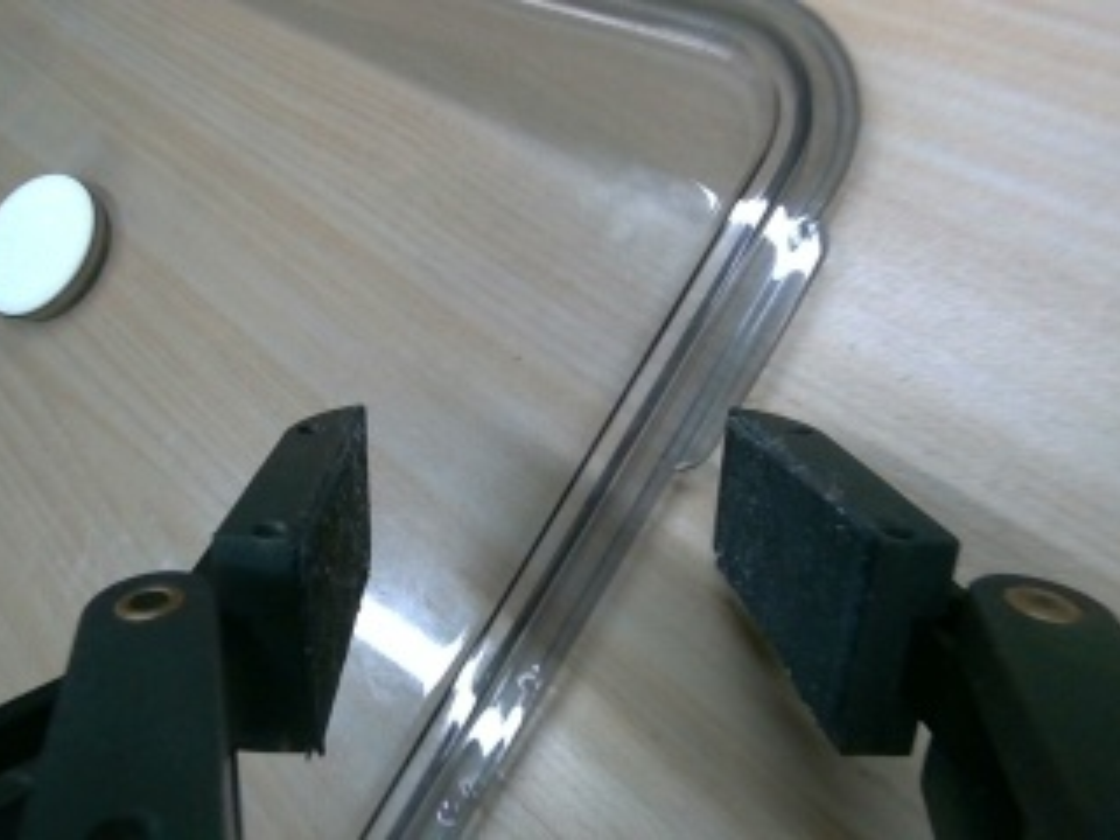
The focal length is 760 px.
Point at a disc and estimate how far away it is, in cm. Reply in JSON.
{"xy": [40, 246], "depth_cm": 17.4}
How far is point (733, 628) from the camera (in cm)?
10.9
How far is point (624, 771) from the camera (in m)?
0.109
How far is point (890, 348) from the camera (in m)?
0.111
